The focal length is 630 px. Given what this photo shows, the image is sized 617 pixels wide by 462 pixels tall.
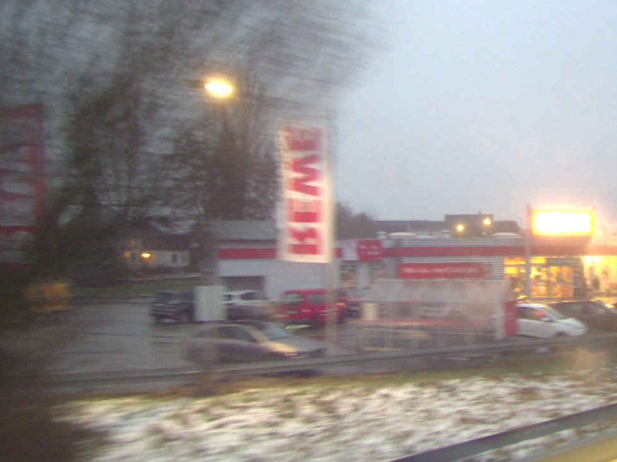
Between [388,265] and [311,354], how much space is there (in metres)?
29.1

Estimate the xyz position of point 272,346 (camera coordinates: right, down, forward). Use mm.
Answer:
(-1009, 3212, 18417)

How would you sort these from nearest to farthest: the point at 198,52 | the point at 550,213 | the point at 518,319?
the point at 198,52 < the point at 518,319 < the point at 550,213

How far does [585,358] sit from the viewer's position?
1941 cm

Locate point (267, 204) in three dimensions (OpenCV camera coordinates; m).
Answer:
(-0.33, -0.21, 5.40)

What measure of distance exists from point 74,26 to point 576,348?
69.1 feet

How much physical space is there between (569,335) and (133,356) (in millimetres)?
14749

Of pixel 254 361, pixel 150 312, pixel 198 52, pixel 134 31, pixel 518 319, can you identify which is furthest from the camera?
pixel 150 312

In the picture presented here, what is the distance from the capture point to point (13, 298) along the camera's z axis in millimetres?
4433

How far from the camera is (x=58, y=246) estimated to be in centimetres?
412

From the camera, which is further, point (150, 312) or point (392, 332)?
point (150, 312)

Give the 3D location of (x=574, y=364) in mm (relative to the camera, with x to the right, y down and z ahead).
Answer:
(8204, 3993, 18387)

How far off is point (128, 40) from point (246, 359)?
664 inches

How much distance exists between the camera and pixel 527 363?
1875 cm

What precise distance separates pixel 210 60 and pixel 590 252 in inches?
1957

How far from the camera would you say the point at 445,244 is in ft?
148

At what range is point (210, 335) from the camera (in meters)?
16.7

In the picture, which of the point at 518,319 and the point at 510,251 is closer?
the point at 518,319

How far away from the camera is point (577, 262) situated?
4675 cm

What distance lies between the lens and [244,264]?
44.7 metres

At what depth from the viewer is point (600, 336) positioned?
65.0ft

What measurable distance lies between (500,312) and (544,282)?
1452 inches

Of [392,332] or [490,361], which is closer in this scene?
[490,361]
